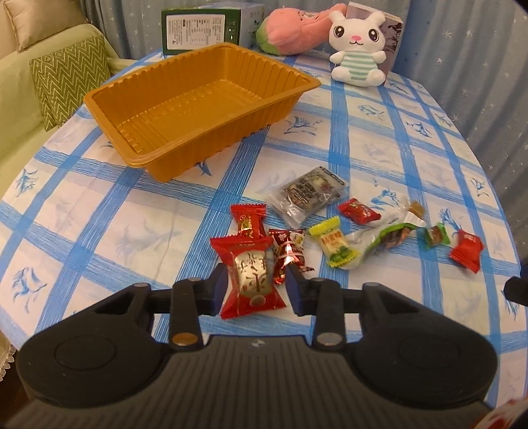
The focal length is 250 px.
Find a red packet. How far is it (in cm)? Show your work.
Pixel: (246, 256)
Edge pixels: (243, 236), (253, 312)
Size in the image = sqrt((253 - 243)^2 + (312 - 236)^2) = 77 px
True size: about 6.1 cm
Distance from the camera = focal length * true size / size in the image = 250 * 6.1 / 77 = 19.8 cm
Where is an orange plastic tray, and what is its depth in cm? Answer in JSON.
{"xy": [169, 115], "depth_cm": 33.4}
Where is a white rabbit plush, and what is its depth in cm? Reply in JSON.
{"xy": [358, 41], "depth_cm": 38.7}
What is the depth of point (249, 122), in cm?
28.2
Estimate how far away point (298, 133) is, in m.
0.333
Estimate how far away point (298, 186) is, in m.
0.242
